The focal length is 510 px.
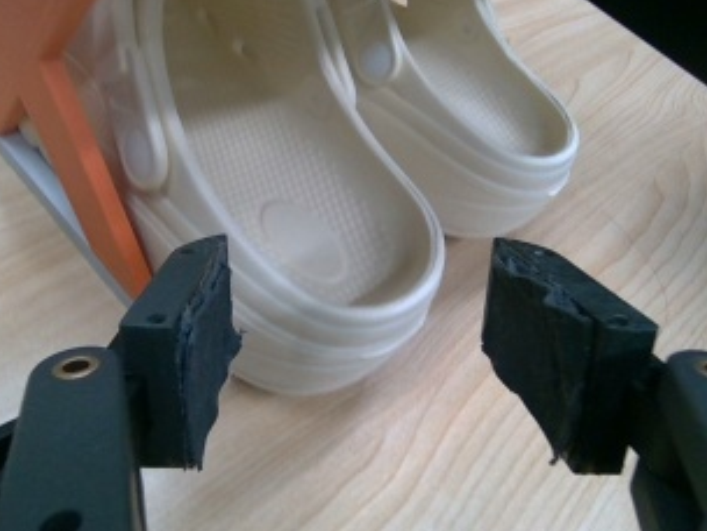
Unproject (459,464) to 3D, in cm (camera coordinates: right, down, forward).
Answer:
(4.1, 7.8, 20.2)

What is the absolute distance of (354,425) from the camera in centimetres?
19.6

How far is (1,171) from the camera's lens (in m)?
0.204

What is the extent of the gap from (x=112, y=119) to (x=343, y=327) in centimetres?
9.7

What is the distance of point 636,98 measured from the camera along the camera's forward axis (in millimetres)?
432

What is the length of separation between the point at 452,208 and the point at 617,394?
16.3 cm

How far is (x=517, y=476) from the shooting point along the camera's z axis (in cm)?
20.8

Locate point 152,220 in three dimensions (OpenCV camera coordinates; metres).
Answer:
(-0.067, -0.015, 0.162)

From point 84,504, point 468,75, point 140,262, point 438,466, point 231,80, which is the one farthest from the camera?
point 468,75

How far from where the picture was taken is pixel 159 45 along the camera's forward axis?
0.489 ft

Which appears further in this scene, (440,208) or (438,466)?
(440,208)

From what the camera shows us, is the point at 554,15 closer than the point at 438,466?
No

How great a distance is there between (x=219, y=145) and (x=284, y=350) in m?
0.093

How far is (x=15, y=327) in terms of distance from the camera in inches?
6.75

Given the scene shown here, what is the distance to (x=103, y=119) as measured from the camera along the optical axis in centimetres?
15.5

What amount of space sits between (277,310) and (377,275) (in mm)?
47

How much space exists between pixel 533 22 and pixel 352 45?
308 mm

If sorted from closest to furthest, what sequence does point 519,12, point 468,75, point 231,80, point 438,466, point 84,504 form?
point 84,504
point 438,466
point 231,80
point 468,75
point 519,12

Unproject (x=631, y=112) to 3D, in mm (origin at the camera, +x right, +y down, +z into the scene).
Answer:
(217, -120, 416)

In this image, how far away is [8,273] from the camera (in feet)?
0.595

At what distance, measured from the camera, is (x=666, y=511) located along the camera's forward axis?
6.9 cm

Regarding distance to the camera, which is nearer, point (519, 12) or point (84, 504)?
point (84, 504)

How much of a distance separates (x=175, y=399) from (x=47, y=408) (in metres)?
0.018
